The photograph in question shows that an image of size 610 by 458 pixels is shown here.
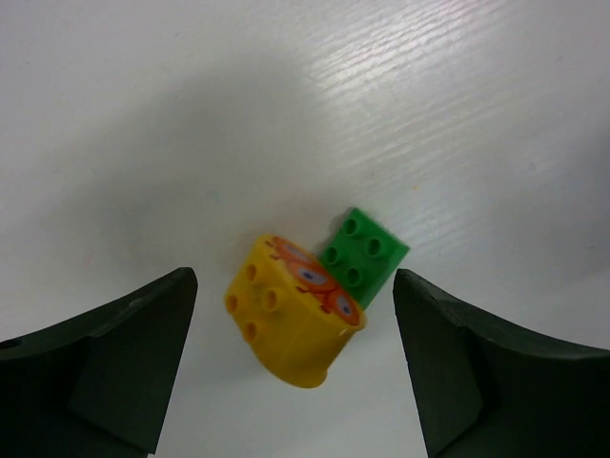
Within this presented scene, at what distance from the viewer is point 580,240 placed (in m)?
0.196

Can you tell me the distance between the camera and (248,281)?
154mm

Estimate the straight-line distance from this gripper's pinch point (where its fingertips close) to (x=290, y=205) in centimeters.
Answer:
4.3

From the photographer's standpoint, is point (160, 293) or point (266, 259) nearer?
point (160, 293)

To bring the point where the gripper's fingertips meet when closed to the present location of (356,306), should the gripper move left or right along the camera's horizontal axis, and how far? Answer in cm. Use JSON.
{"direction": "right", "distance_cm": 2.7}

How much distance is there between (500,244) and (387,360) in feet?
0.291

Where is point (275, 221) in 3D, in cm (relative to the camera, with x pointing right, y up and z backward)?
(-1.5, 0.6, -18.3)

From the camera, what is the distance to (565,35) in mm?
162

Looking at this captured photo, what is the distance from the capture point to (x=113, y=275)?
18.7 cm

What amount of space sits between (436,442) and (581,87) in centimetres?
16.9

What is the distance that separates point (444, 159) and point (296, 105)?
0.244ft

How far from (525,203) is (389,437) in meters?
0.161

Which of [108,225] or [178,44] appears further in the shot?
[108,225]

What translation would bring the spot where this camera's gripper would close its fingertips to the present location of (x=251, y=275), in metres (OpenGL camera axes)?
(-0.018, -0.001, -0.008)

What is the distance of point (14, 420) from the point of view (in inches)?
2.41

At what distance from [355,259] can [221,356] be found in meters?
0.097

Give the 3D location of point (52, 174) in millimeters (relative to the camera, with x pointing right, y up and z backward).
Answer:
(-117, 27, -169)

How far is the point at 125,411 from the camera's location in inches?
3.70

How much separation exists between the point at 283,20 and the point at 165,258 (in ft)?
0.400

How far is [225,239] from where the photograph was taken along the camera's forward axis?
18.4cm

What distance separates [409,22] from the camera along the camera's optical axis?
15.7 centimetres

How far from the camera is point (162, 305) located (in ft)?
0.383

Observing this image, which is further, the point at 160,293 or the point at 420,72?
the point at 420,72

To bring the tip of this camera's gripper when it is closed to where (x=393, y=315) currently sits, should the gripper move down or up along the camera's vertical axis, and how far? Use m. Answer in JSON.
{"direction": "down", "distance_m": 0.028}

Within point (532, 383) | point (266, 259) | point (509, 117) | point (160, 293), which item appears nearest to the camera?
point (532, 383)

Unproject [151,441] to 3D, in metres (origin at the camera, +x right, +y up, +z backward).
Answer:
(-0.046, -0.061, -0.109)

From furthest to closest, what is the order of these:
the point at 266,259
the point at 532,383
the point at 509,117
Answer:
the point at 509,117 > the point at 266,259 > the point at 532,383
